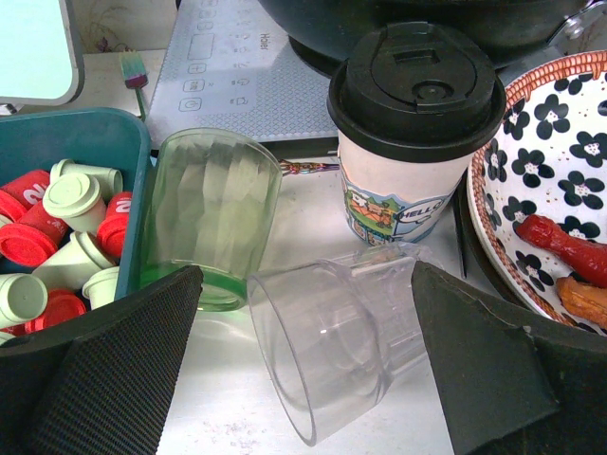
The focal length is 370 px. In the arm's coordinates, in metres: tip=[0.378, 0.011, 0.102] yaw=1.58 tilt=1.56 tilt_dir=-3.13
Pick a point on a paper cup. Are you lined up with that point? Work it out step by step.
Paper cup: at (72, 199)
Spot straight below the gripper: (299, 325)
Offset right in the picture ≈ -0.149 m
Offset up in the picture ≈ 0.086 m
Picture right, in the arm's axes = (cos(yaw), sin(yaw)) = (cos(1.58), sin(1.58)) = (-0.009, 1.000)
Picture up, in the arm's axes = (-sin(yaw), cos(yaw)) = (-1.000, -0.009)
Move = offset right × picture right + offset up × picture up = -0.149 × (-0.009, 1.000) + 0.086 × (-1.000, -0.009) = (-0.085, -0.150) m
New position = tip + move = (0.378, 0.011) + (-0.085, -0.150) = (0.293, -0.139) m
Length of the move = √((-0.085)² + (-0.150)²) = 0.172 m
Lined up (within 0.02 m)? 0.172 ≥ 0.02, so no
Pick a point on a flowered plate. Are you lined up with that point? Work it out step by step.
Flowered plate: at (542, 166)
Spot straight below the gripper: (299, 325)
Offset right in the picture ≈ 0.159 m
Offset up in the picture ≈ 0.107 m
Picture right, in the arm's axes = (cos(yaw), sin(yaw)) = (cos(1.58), sin(1.58)) = (-0.009, 1.000)
Picture up, in the arm's axes = (-sin(yaw), cos(yaw)) = (-1.000, -0.009)
Move = offset right × picture right + offset up × picture up = 0.159 × (-0.009, 1.000) + 0.107 × (-1.000, -0.009) = (-0.108, 0.158) m
New position = tip + move = (0.378, 0.011) + (-0.108, 0.158) = (0.270, 0.169) m
Length of the move = √((-0.108)² + 0.158²) = 0.191 m
Lined up (within 0.02 m)? 0.191 ≥ 0.02, so no
